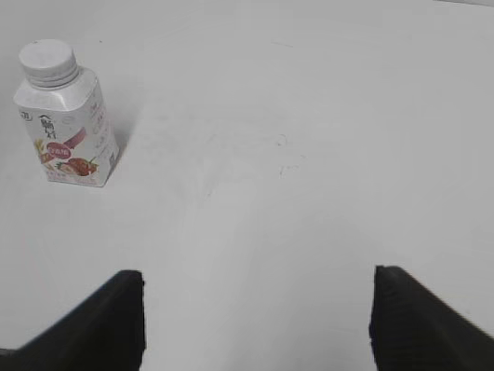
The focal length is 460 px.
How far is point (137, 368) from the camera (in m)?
0.113
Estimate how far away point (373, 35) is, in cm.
60.6
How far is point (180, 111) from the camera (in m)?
0.502
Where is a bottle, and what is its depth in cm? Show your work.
Location: (66, 126)
Opposite edges: (41, 40), (83, 184)
Span in pixels = √((83 − 41)² + (184 − 40)²) = 150 px
Actual span ≈ 12.8 cm
Depth = focal length × actual span ÷ span in pixels = 460 × 12.8 ÷ 150 = 39.3 cm
